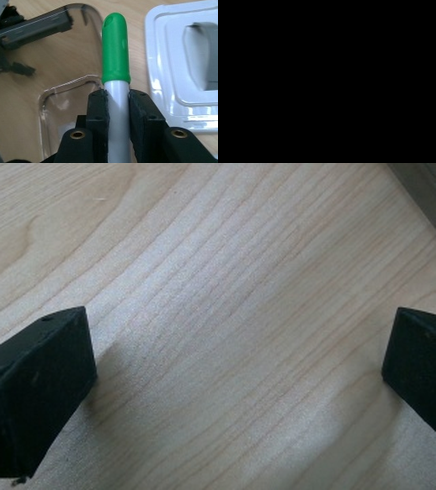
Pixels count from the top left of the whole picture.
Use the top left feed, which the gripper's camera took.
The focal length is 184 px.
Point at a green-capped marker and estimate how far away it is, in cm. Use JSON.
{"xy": [115, 54], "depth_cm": 11.4}
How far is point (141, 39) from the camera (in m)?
0.332
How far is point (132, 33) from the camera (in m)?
0.342
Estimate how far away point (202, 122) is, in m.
0.246
